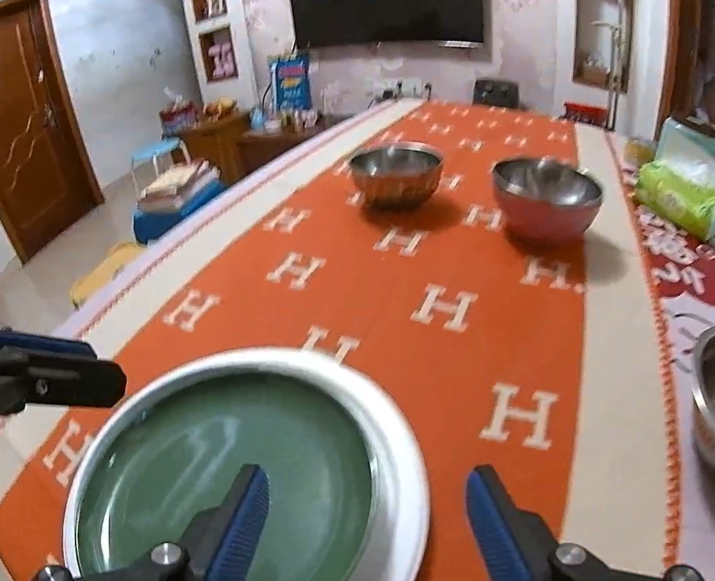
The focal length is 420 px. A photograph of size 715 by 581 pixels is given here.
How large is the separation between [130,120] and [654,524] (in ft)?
13.263

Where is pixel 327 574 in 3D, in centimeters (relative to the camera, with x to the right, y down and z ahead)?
(-1.4, 12.1, 14.9)

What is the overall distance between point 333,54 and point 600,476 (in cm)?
254.3

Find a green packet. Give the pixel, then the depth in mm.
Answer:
(682, 195), 426 mm

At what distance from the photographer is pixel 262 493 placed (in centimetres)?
10.6

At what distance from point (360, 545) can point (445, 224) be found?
1.171 ft

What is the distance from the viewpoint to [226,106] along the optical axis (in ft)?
7.895

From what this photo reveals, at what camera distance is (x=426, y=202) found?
1.622 feet

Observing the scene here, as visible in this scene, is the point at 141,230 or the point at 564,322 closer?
the point at 564,322

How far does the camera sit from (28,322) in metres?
1.813

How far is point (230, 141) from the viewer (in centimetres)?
234.1

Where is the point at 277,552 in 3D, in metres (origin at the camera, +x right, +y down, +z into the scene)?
(-0.040, 0.122, 0.167)

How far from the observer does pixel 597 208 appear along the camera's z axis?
0.359m

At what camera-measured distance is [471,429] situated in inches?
9.46

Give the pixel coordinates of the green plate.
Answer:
[309,485]

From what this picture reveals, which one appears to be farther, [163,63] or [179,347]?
[163,63]

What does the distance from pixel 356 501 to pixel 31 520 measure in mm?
248

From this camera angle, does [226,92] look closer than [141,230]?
No

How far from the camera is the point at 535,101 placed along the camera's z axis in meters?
1.874
